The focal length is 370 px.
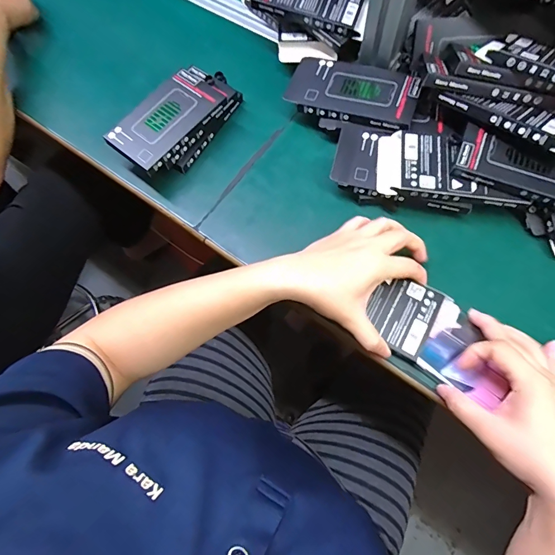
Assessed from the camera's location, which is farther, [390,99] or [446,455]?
[446,455]

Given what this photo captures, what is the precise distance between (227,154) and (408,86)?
228 millimetres

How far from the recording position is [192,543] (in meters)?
0.212

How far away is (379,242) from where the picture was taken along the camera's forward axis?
36.4cm

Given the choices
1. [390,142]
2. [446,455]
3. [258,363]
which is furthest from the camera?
[446,455]

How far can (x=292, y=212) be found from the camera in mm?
435

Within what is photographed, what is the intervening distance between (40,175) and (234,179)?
1.304 ft

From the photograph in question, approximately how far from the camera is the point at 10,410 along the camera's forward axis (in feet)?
0.827

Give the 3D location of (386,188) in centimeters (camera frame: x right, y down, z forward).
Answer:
(11.8, -9.6, 40.1)

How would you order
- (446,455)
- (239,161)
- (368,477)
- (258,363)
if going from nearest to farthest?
(239,161) → (368,477) → (258,363) → (446,455)

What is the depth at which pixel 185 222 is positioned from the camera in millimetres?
439

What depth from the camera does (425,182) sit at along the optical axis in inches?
15.41

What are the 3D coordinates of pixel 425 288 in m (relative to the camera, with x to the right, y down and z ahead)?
(0.151, 0.011, 0.379)

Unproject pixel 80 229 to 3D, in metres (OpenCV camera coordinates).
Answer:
(-0.341, -0.083, 0.647)

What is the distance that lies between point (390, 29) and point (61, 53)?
487 millimetres

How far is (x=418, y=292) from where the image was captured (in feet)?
1.238

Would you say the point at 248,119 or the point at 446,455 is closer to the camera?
the point at 248,119

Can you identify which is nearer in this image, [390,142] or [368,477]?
[390,142]

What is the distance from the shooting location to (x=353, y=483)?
0.496 metres

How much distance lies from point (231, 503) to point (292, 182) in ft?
1.102

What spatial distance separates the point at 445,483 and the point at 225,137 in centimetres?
93.8

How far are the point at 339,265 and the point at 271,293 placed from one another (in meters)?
0.068

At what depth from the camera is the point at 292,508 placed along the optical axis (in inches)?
10.09
